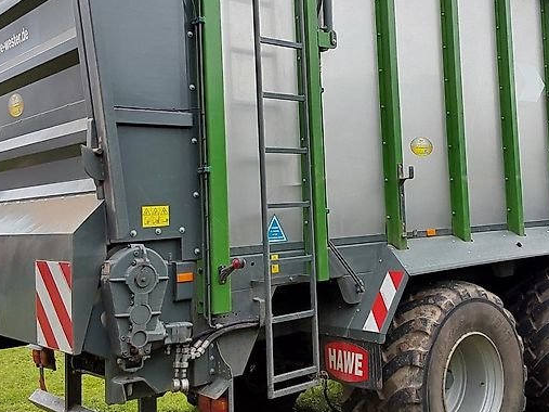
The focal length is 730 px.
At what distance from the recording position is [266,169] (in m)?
3.73

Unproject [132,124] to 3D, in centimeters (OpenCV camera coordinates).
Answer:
(-63, -37, 331)

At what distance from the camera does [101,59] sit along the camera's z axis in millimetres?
3232

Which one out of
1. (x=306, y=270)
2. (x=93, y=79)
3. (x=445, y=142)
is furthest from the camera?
(x=445, y=142)

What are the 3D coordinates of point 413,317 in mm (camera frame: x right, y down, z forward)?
(784, 627, 4129)

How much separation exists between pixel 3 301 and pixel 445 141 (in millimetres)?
2727

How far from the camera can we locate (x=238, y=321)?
11.8 ft

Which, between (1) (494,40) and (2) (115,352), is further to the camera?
(1) (494,40)

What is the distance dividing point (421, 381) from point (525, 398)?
1385 mm

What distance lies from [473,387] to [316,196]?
172 centimetres

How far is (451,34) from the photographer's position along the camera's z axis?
4630 millimetres

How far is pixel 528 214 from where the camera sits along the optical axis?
17.0 feet

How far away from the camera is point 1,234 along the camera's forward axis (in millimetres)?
3893

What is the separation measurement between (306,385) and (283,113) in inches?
55.7

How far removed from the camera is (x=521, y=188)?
16.5 ft

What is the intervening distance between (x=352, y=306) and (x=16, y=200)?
1.97 meters

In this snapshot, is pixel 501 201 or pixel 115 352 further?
pixel 501 201

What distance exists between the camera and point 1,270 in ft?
12.7

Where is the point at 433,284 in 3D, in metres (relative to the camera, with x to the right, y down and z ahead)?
(0.97, 0.48, 4.44)

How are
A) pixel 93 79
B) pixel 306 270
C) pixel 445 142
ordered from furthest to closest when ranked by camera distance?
pixel 445 142 > pixel 306 270 > pixel 93 79

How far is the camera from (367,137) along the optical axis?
420 centimetres

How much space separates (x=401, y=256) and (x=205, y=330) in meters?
1.27

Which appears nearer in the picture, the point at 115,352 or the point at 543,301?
the point at 115,352
